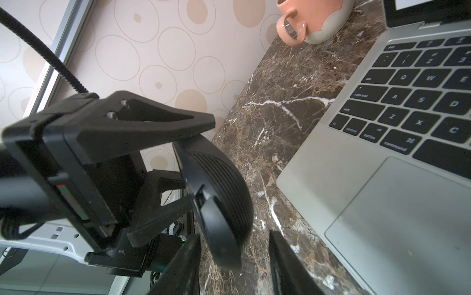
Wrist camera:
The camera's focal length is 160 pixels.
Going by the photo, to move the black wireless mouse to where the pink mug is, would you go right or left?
right
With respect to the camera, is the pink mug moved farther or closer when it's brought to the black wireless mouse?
closer
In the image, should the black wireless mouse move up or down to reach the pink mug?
up
